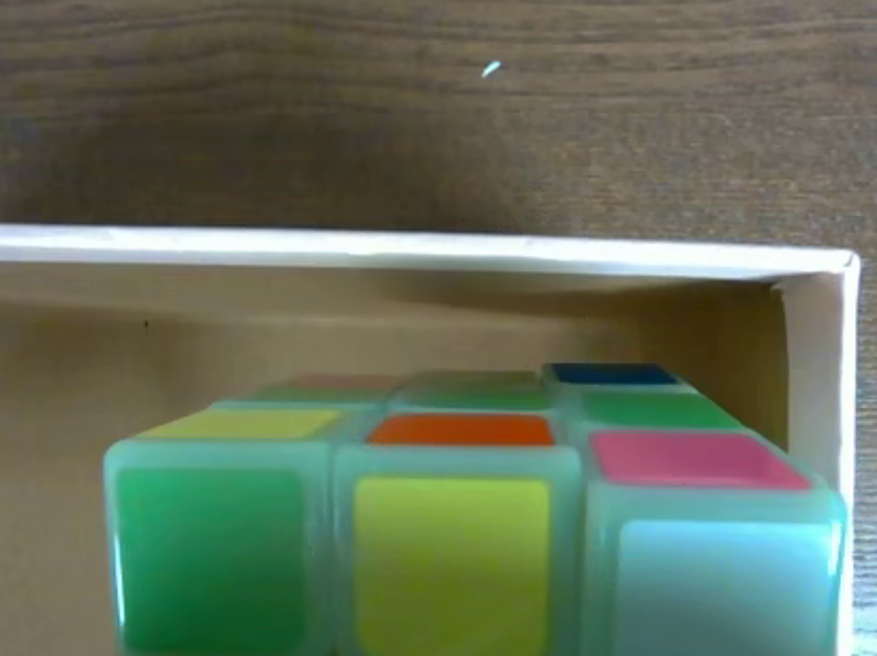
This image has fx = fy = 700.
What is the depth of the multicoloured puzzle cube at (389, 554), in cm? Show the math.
True size: about 6.1 cm
Endpoints: (114, 554), (841, 554)
Size in pixels = 841 - 114 = 727 px
Distance = focal length * true size / size in pixels = 700 * 6.1 / 727 = 5.9 cm
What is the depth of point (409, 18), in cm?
18.1
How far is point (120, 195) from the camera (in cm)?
18.0
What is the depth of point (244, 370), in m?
0.177
